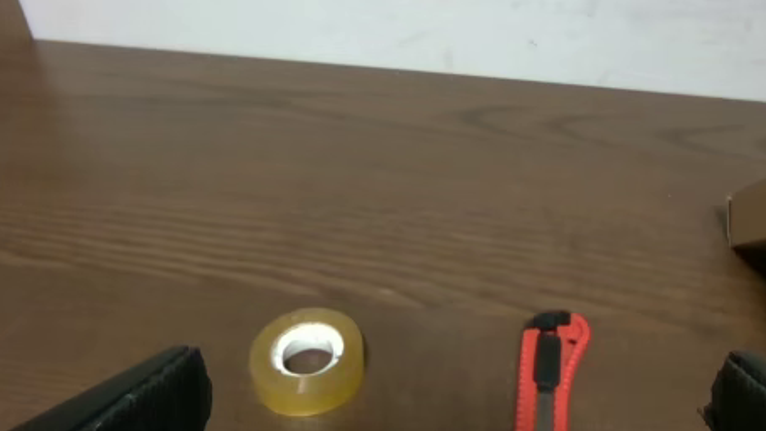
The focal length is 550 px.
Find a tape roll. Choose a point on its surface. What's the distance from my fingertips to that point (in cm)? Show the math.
Where the fingertips would meet: pixel (451, 379), depth ~ 9.5 cm
Tape roll: pixel (297, 394), depth ~ 26.0 cm
Forward = object depth - fingertip depth = 26.0 - 9.5 = 16.5 cm
Right of the fingertips ~ -7.6 cm
Down from the fingertips ~ 6.6 cm
Total distance = sqrt(forward**2 + right**2 + down**2) = sqrt(16.5**2 + (-7.6)**2 + 6.6**2) = 19.3 cm
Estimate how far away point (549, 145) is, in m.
0.49
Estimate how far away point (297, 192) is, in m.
0.42
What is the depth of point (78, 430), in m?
0.07
